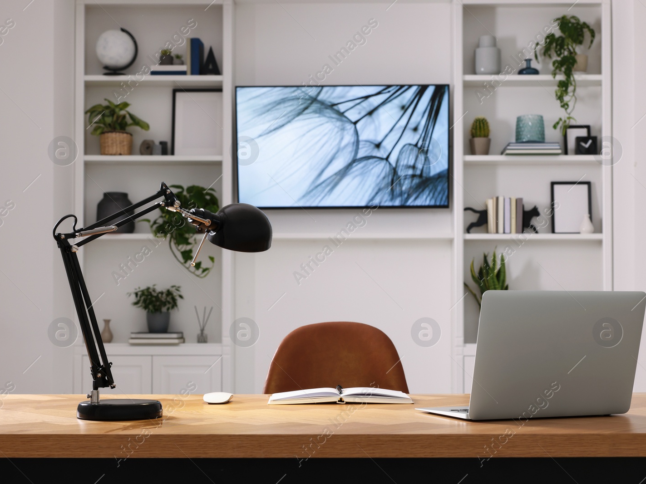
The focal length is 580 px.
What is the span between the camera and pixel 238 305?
3.38 metres

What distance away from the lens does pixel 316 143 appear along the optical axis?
10.8 ft

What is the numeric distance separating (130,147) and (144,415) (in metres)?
2.41

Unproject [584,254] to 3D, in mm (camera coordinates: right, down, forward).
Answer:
(1532, 75, 3356)

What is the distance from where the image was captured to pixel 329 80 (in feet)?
11.1

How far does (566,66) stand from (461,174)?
843mm

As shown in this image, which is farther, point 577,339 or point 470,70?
point 470,70

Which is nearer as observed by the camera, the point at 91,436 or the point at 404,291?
the point at 91,436

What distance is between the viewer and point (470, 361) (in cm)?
315

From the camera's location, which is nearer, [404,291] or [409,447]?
[409,447]

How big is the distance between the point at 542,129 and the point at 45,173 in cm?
271

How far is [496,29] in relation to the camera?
342cm

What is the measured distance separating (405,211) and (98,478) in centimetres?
254

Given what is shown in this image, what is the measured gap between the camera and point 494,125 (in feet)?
11.2

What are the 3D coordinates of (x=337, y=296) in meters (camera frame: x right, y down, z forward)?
(0.09, 0.32, 3.38)

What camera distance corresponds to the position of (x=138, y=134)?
347 centimetres

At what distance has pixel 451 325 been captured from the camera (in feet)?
10.8

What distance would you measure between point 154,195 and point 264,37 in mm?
2422

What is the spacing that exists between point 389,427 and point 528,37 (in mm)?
2958

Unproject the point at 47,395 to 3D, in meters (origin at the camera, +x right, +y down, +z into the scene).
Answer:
(-0.74, 0.42, 1.58)

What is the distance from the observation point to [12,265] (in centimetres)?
302
